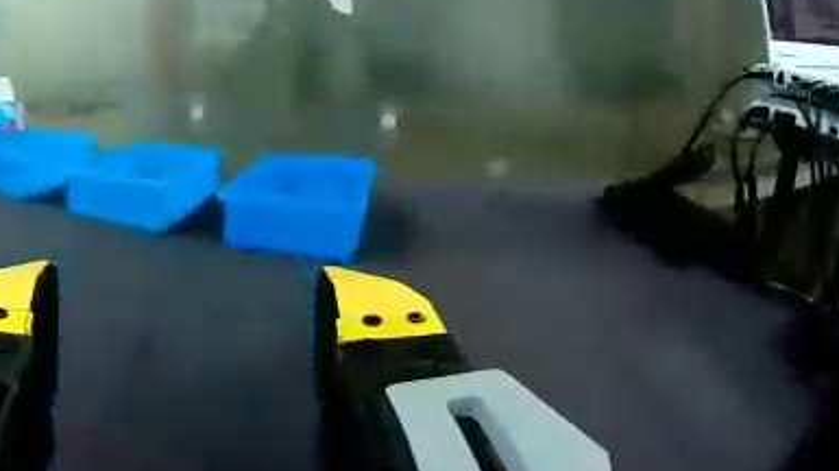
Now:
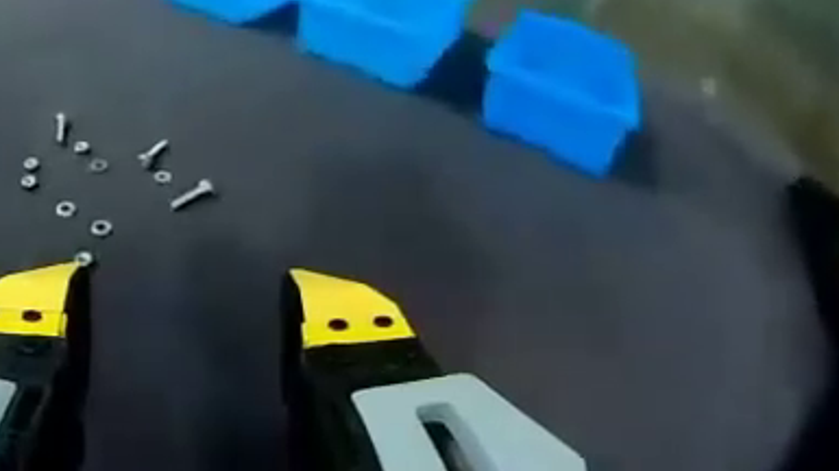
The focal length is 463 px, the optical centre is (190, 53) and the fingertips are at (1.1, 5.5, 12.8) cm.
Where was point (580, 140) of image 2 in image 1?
[321, 238]
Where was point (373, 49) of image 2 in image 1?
[131, 205]
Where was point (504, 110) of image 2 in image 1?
[242, 230]
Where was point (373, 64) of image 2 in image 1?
[131, 217]
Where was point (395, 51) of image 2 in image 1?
[151, 204]
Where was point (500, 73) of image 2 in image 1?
[233, 201]
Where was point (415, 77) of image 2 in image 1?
[168, 222]
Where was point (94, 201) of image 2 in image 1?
out of view
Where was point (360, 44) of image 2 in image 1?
[120, 203]
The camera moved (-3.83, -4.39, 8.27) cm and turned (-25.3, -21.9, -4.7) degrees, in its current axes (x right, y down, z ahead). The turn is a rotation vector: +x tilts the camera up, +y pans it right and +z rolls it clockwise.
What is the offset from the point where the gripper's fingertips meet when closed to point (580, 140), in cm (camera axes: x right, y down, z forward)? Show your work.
Same point in image 1: (321, 238)
Lens distortion: too large to triangulate
Estimated depth ≈ 21.9 cm
Right of the camera ≈ 25.6 cm
Down from the camera ≈ 5.7 cm
Offset = (right, down, depth) − fingertips = (25.6, 5.7, 21.9) − (1.1, 5.5, 12.8) = (24.5, 0.2, 9.1) cm
Between the fingers? no
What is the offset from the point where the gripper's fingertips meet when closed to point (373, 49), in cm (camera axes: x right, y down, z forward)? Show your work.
Same point in image 1: (131, 205)
Lens distortion: too large to triangulate
Estimated depth ≈ 33.2 cm
Right of the camera ≈ 13.9 cm
Down from the camera ≈ -0.3 cm
Offset = (right, down, depth) − fingertips = (13.9, -0.3, 33.2) − (1.1, 5.5, 12.8) = (12.8, -5.8, 20.4) cm
Between the fingers? no
